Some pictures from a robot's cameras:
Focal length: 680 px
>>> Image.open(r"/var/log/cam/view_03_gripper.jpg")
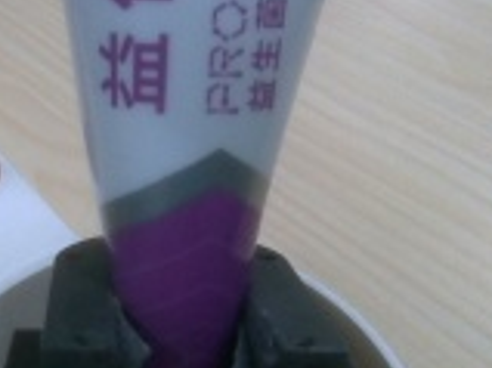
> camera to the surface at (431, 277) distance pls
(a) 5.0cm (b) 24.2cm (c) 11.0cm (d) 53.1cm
b
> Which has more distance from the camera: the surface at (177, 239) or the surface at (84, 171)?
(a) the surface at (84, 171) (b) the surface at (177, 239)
a
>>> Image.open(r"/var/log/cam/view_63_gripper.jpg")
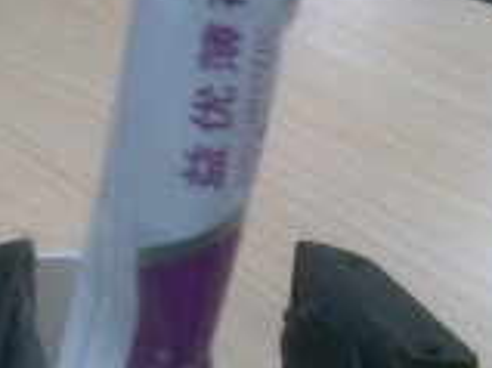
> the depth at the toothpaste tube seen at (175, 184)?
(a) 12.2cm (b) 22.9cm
a
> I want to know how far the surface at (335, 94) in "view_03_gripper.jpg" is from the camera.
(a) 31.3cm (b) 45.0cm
a
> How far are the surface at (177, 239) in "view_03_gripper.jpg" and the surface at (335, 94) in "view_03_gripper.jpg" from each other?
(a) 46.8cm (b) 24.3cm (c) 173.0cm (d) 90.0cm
b
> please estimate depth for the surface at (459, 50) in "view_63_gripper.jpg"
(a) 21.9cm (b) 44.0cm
b
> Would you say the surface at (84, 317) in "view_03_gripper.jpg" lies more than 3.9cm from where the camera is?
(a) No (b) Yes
b
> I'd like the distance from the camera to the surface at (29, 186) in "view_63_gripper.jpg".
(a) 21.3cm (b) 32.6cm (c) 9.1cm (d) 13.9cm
b
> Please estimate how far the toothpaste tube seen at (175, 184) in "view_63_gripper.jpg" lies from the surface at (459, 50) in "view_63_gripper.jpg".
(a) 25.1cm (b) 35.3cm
b
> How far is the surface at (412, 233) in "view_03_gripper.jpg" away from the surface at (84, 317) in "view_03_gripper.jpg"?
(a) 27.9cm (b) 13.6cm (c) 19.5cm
c
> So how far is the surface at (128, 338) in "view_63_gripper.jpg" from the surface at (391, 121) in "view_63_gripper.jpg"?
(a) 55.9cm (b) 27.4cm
b
